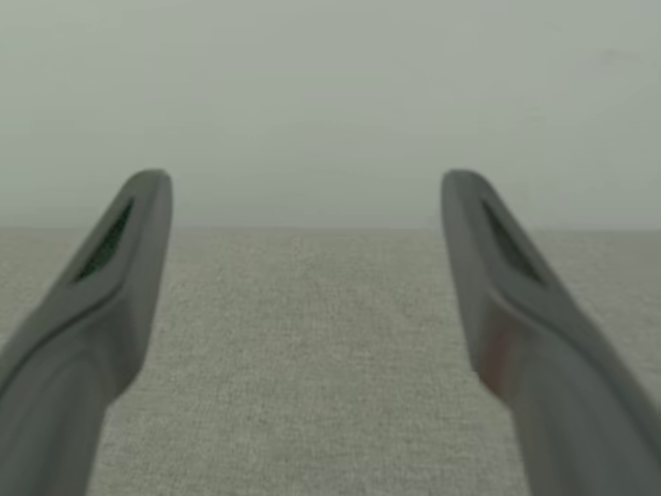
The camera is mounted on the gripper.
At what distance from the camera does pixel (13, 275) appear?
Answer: 441 mm.
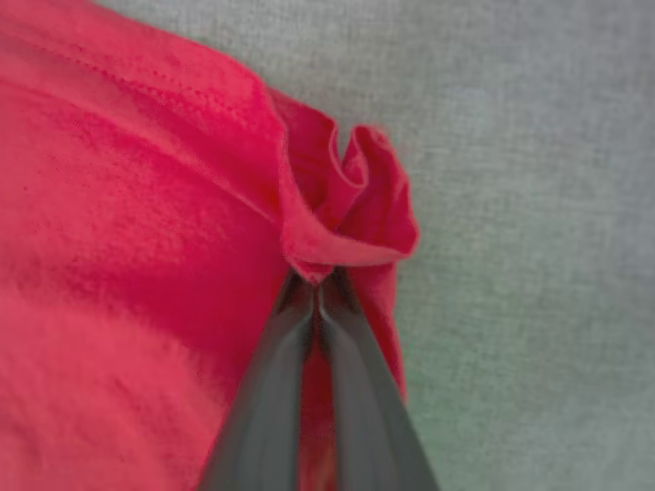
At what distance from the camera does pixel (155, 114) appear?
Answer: 94 mm.
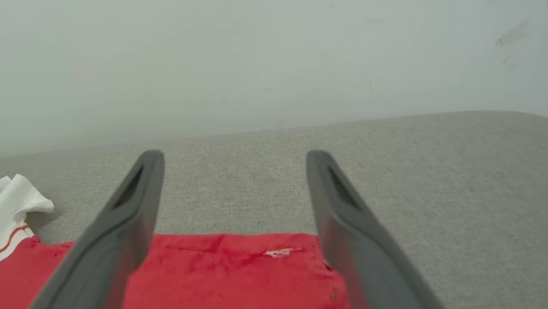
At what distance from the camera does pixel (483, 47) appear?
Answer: 563 mm.
